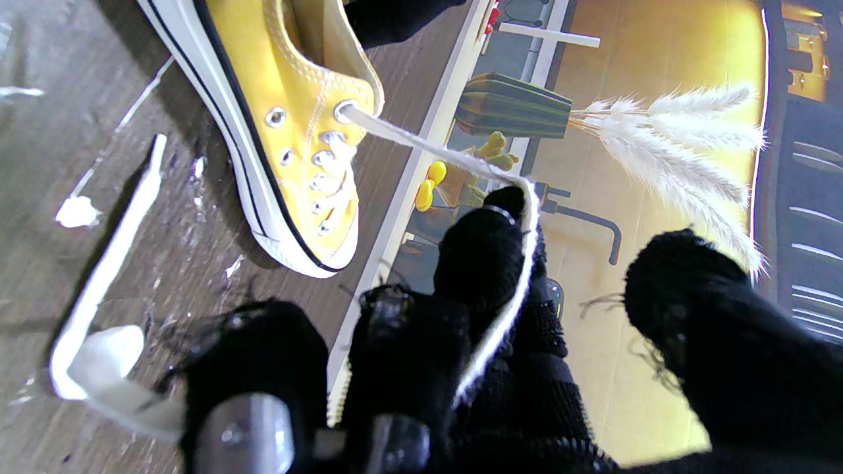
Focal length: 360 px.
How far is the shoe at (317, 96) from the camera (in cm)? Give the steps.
Real span ≈ 7.8 cm
Edges: (226, 141), (373, 69)
Span in pixels = sqrt((373 - 226)^2 + (141 - 69)^2) = 164 px
Distance = focal length * real span / span in pixels = 360 * 7.8 / 164 = 17.1 cm
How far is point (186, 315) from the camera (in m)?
0.200
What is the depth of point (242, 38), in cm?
12.5
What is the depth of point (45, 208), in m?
0.114
